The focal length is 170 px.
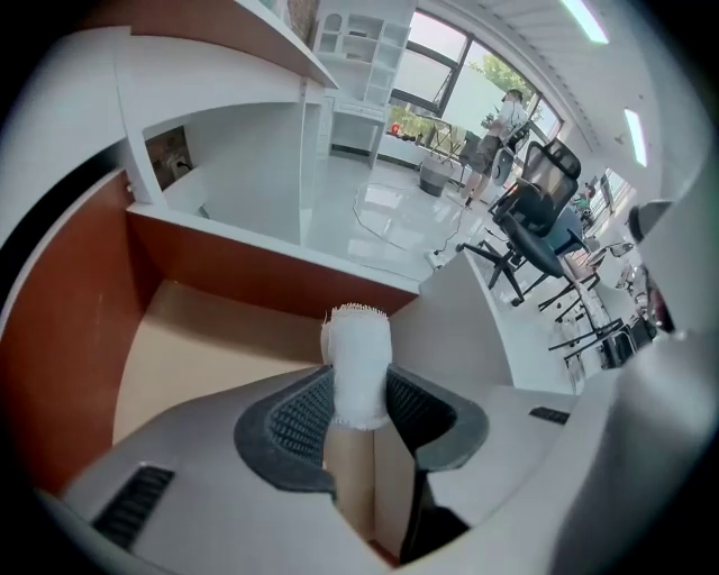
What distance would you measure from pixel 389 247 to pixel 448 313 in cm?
97.1

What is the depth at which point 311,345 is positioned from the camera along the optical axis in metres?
0.180

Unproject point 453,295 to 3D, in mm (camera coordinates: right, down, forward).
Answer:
(76, 9, 124)

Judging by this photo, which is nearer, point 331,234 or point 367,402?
point 367,402

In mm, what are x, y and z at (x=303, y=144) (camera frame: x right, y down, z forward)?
(-247, -655, 639)

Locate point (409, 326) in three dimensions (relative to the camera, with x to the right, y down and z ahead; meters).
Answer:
(0.051, 0.041, 0.161)

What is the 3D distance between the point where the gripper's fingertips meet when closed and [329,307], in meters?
0.081

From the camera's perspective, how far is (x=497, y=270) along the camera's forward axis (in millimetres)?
1019

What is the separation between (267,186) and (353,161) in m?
1.999

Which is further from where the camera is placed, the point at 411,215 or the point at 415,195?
the point at 415,195

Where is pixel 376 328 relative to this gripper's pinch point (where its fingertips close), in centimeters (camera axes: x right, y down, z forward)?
(0.4, -2.6, -0.7)

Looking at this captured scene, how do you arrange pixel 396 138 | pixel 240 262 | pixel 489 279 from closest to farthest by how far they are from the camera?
1. pixel 240 262
2. pixel 489 279
3. pixel 396 138

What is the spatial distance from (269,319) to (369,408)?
0.456ft

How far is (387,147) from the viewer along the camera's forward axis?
2.233 metres

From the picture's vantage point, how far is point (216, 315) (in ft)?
0.492

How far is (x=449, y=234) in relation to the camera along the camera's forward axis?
1376 millimetres

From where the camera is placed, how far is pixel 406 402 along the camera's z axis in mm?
77

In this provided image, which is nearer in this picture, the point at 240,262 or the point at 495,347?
the point at 495,347

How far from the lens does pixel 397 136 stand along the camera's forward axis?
218.8cm

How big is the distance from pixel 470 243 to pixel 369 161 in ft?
6.000

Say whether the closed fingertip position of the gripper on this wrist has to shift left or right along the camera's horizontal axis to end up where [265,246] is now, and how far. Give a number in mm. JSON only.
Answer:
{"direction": "left", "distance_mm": 72}

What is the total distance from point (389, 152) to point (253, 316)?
3.085 metres

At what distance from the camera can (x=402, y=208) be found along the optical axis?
1.433 metres

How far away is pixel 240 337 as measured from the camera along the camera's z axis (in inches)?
5.99

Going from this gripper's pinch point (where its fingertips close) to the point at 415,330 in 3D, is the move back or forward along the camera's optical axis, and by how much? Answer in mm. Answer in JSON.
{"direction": "forward", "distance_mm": 42}

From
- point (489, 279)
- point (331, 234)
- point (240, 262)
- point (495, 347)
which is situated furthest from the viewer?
point (489, 279)

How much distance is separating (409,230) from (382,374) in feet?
4.205
